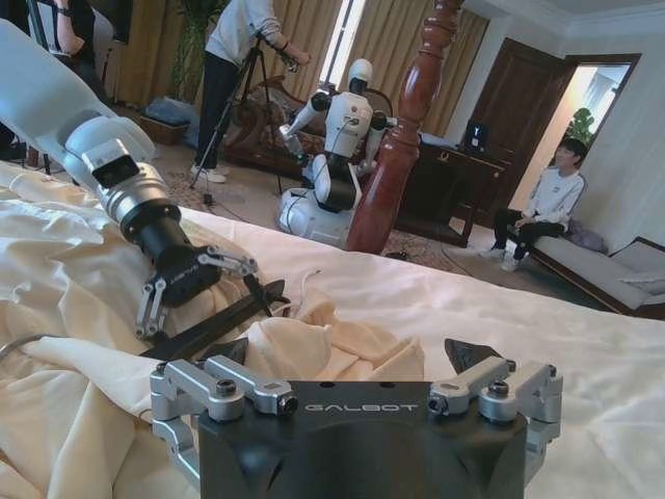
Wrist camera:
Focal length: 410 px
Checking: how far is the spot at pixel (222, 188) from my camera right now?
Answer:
309.9 cm.
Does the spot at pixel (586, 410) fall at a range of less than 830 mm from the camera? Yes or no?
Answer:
Yes.
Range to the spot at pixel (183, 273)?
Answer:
43.7 cm.
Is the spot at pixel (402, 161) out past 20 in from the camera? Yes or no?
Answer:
Yes.
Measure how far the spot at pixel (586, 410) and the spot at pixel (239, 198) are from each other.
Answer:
275.5 cm.
